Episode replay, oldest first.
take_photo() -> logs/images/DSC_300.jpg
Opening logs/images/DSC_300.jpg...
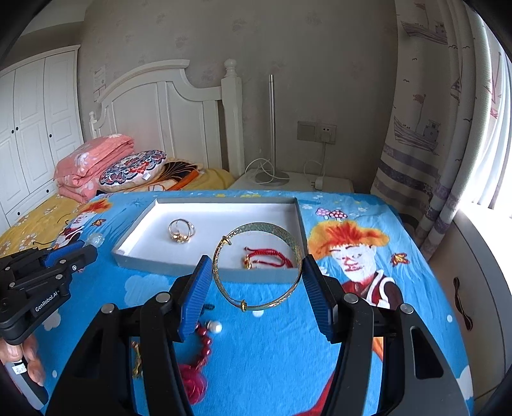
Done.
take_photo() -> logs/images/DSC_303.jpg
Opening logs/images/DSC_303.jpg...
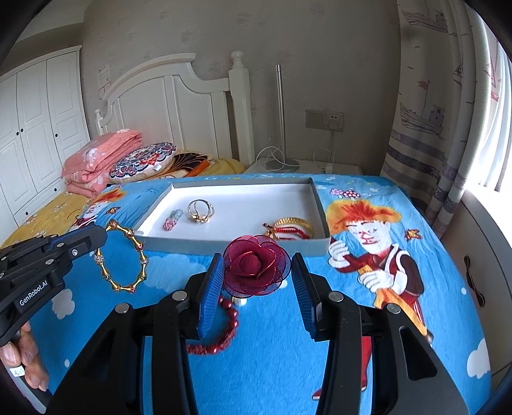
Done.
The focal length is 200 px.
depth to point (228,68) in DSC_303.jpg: 77.7 cm
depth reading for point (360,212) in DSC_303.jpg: 31.2 cm
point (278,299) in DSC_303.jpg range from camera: 19.8 cm
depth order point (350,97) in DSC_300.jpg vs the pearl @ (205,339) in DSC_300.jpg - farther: point (350,97) in DSC_300.jpg
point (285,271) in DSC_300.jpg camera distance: 22.1 cm
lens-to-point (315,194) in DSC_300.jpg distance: 43.4 cm
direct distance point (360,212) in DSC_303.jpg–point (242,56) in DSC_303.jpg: 86.6 cm
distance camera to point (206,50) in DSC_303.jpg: 73.9 cm
